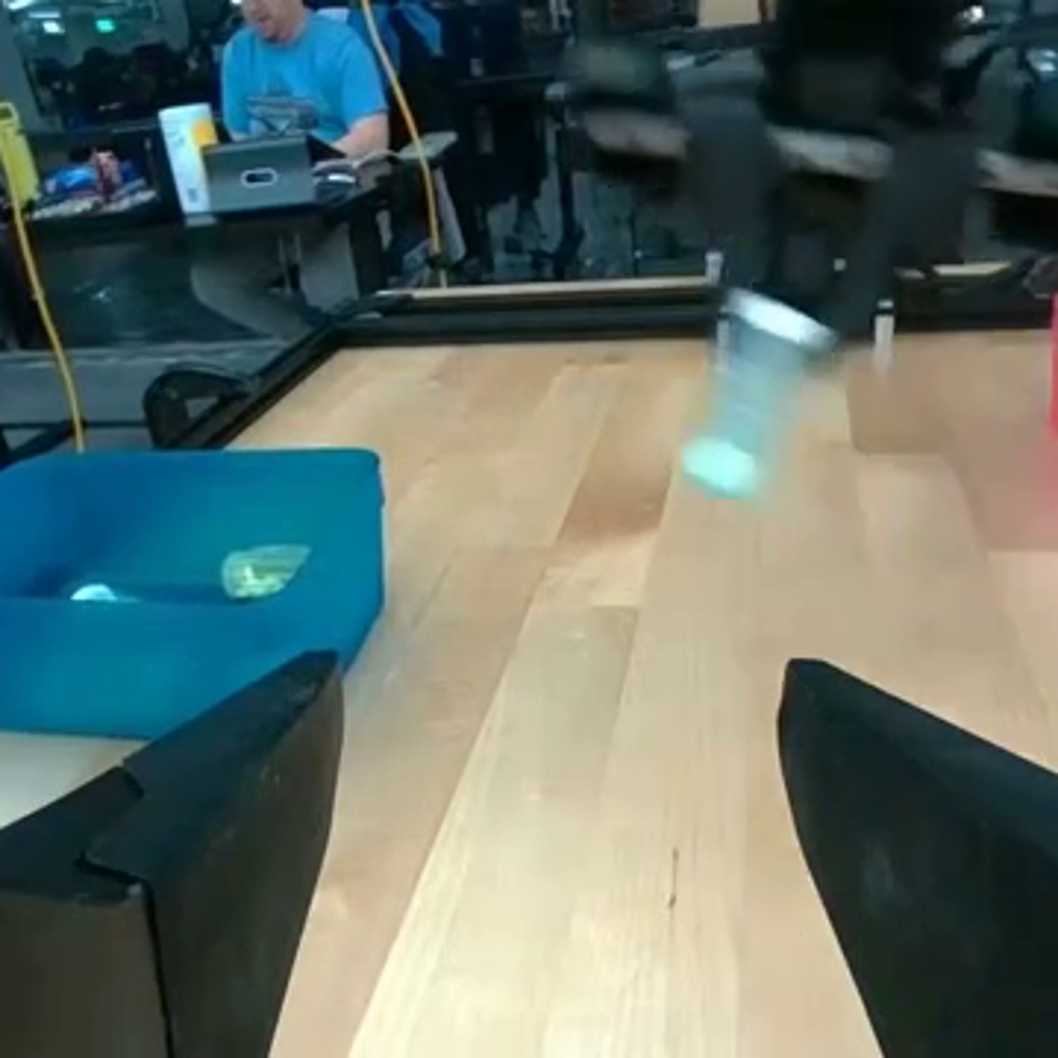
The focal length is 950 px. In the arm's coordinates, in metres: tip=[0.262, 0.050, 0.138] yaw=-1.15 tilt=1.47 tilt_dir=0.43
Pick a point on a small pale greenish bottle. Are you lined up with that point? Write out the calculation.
Small pale greenish bottle: pixel (745, 374)
Where the gripper would land, going straight down: below the picture
Gap right in the picture: about 0.072 m
Gap up in the picture: about 0.205 m
Picture right, in the arm's axes = (cos(yaw), sin(yaw)) = (cos(-1.15), sin(-1.15)) = (0.408, -0.913)
Picture up, in the arm's axes = (-sin(yaw), cos(yaw)) = (0.913, 0.408)
Move = gap right * picture right + gap up * picture up = 0.072 * (0.408, -0.913) + 0.205 * (0.913, 0.408) = (0.217, 0.018) m
New position = tip + move = (0.262, 0.050) + (0.217, 0.018) = (0.479, 0.068) m
Length of the move = sqrt(0.217^2 + 0.018^2) = 0.218 m
Lined up (within 0.02 m)? 0.218 >= 0.02, so no
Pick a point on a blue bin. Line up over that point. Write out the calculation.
Blue bin: pixel (192, 662)
Where the gripper would land, going straight down: below the picture
Gap right in the picture: about -0.120 m
Gap up in the picture: about 0.186 m
Picture right, in the arm's axes = (cos(yaw), sin(yaw)) = (cos(-1.15), sin(-1.15)) = (0.408, -0.913)
Picture up, in the arm's axes = (-sin(yaw), cos(yaw)) = (0.913, 0.408)
Move = gap right * picture right + gap up * picture up = -0.120 * (0.408, -0.913) + 0.186 * (0.913, 0.408) = (0.121, 0.185) m
New position = tip + move = (0.262, 0.050) + (0.121, 0.185) = (0.383, 0.235) m
Length of the move = sqrt(0.121^2 + 0.185^2) = 0.221 m
Lined up already (within 0.02 m)? 0.221 >= 0.02, so no
